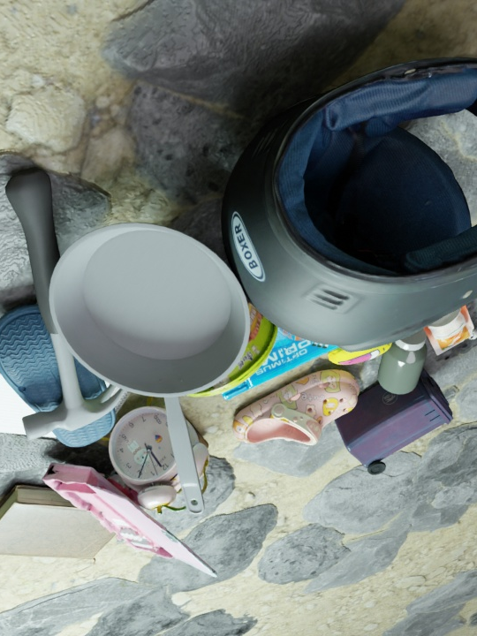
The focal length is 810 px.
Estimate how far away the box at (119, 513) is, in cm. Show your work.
Edge pixels: (57, 463), (213, 577)
Physical size ≈ 26.9 cm
Size in the image = √((213 − 57)² + (577 − 463)²) = 193 px
Depth = focal length × physical size / size in the image = 810 × 26.9 / 193 = 112.9 cm
